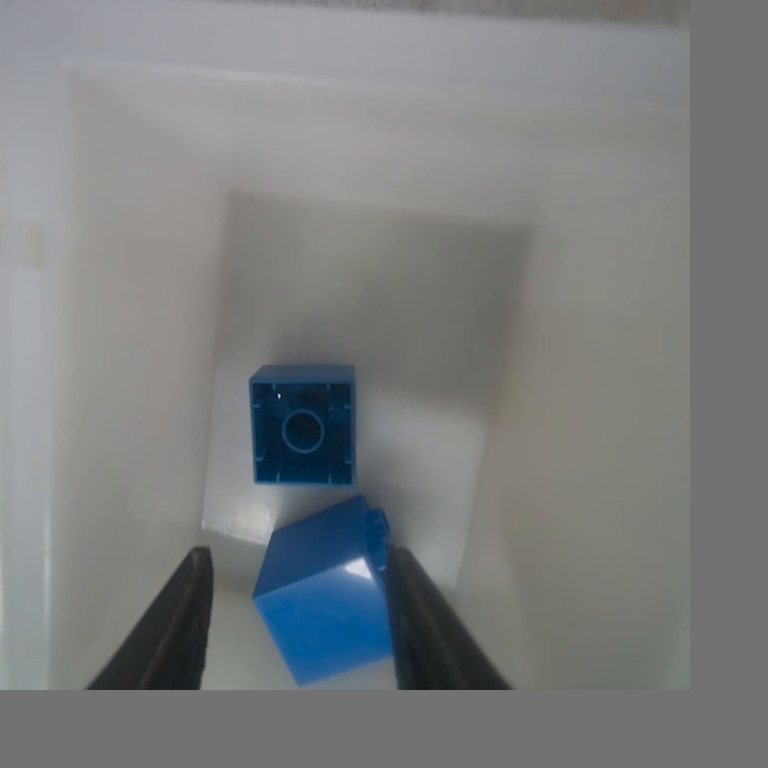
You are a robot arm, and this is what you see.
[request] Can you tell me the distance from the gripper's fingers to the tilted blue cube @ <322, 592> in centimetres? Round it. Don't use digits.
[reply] three centimetres
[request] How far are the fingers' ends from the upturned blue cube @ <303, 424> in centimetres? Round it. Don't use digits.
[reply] four centimetres
